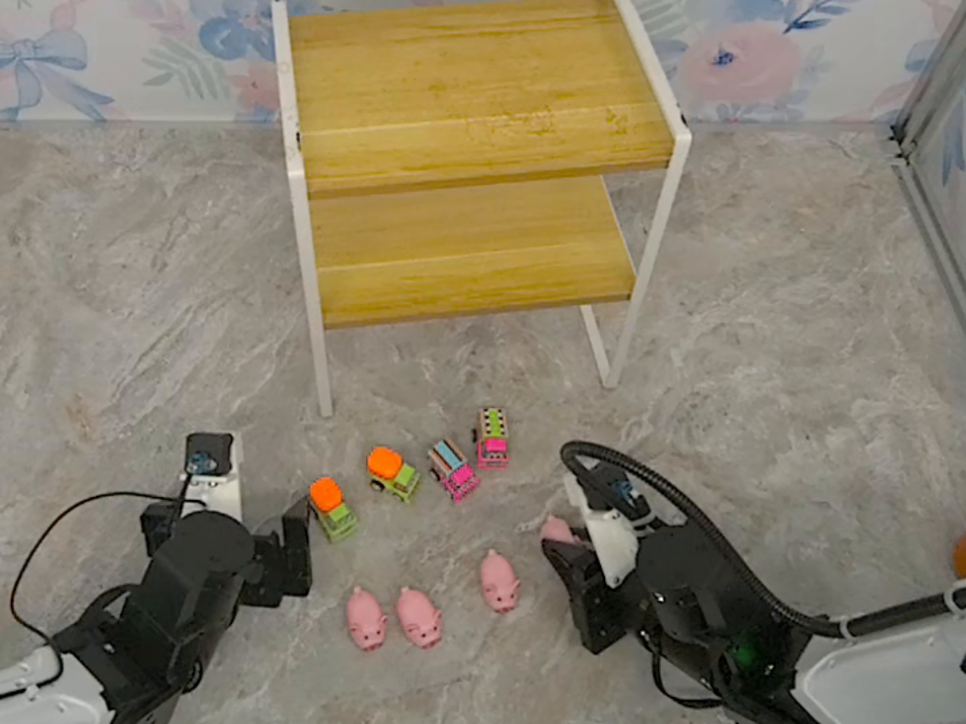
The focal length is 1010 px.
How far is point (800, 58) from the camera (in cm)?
118.6
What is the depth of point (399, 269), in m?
0.90
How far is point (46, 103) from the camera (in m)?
1.24
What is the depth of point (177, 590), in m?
0.65
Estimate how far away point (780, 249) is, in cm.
111.7
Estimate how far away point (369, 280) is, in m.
0.89
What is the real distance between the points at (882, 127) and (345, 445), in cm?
79.0
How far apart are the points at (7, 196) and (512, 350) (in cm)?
60.4
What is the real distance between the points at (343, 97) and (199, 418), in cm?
37.8
